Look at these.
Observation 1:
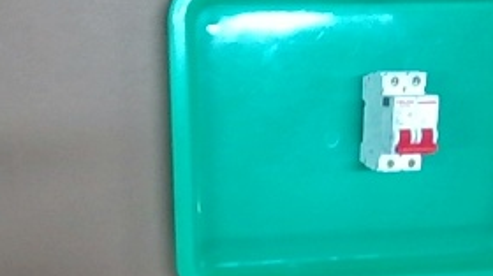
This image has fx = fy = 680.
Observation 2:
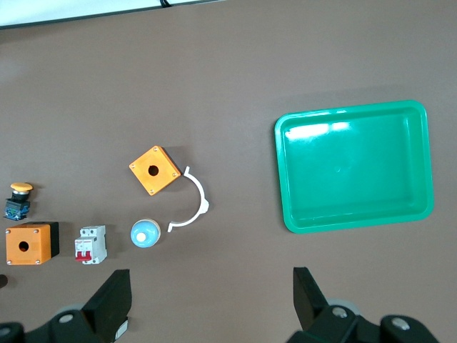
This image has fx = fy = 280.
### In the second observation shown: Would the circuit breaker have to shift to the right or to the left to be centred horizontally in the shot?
right

